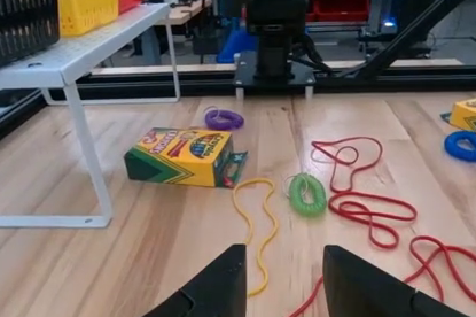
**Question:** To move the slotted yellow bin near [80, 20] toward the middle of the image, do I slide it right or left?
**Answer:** Right

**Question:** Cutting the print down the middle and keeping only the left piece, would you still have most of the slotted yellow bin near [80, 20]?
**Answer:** Yes

